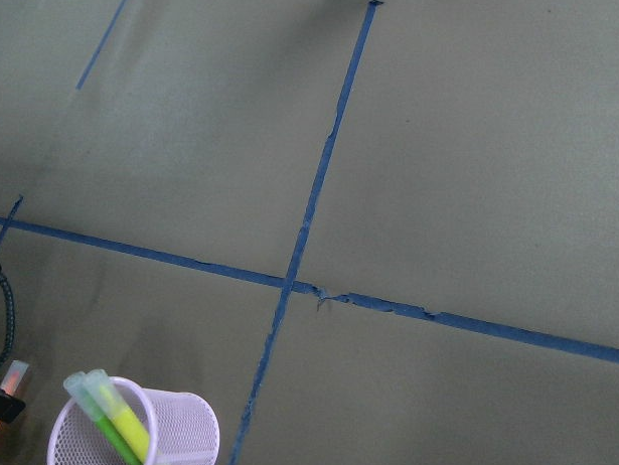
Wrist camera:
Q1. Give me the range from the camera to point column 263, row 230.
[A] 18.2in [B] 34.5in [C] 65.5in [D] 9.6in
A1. [A]

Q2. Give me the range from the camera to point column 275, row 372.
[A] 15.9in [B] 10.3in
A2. [A]

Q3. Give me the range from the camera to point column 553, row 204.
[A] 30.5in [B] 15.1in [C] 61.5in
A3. [B]

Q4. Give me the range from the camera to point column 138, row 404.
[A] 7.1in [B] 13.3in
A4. [B]

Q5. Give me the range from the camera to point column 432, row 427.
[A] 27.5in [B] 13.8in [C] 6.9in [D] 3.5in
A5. [B]

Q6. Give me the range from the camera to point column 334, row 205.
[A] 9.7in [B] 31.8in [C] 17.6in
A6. [C]

